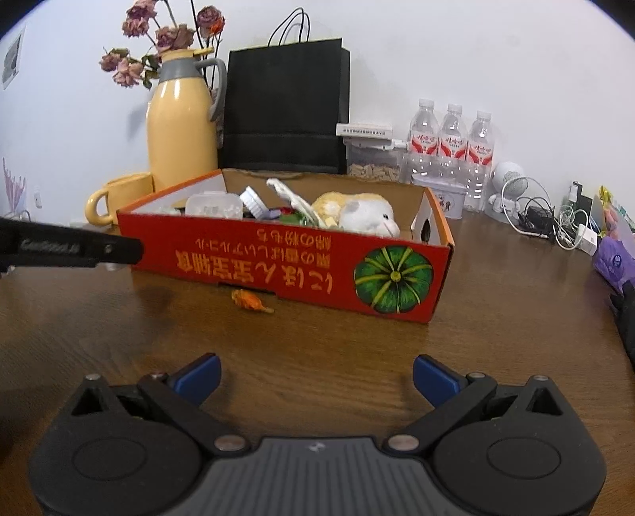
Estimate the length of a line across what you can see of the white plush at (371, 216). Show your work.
True size ≈ 5.6 cm
Opposite edges: (340, 214), (393, 219)
Size in the image = √((393 − 340)² + (219 − 214)²) = 53 px
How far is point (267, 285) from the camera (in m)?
0.252
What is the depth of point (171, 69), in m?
0.383
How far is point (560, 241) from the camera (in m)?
0.468
